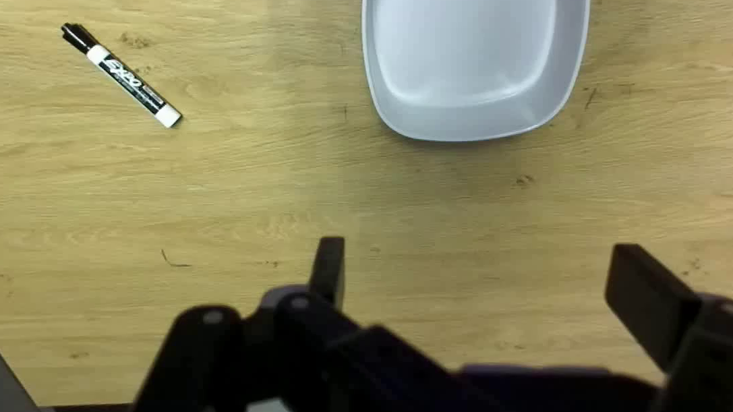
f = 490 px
What's the camera's distance to pixel (32, 212)?
Pixel (32, 212) sits about 0.564 metres away.

How distant is pixel (257, 192) from pixel (563, 39)?
Around 0.339 metres.

Where in the image can you see a marker?
(121, 77)

how far away is the tabletop at (242, 191) from the camera in this shot
I'd estimate 0.545 metres.

